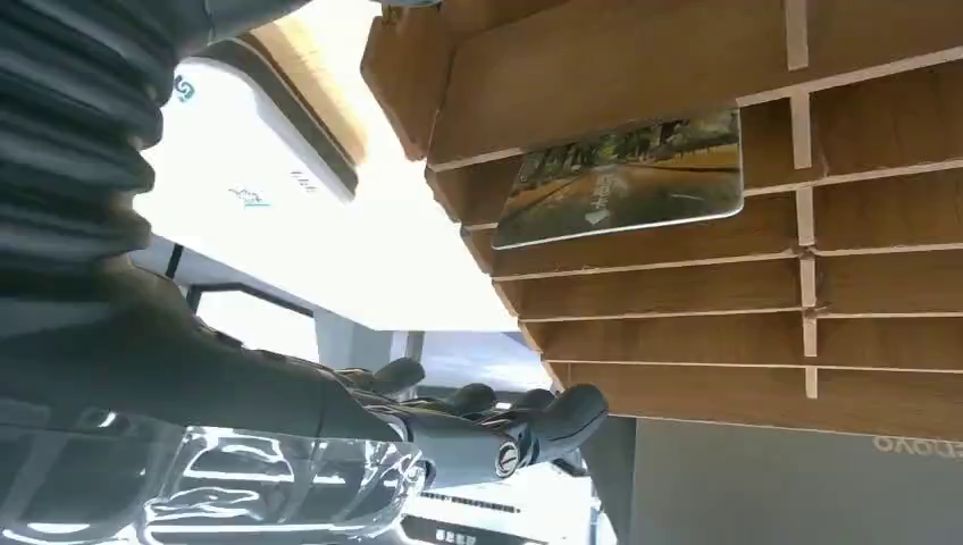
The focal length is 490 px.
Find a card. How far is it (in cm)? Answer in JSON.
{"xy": [619, 175], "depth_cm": 10.7}
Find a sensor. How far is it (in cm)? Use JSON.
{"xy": [254, 170], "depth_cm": 27.2}
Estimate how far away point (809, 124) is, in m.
0.104
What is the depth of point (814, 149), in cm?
11.0
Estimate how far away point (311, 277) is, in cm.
54.3
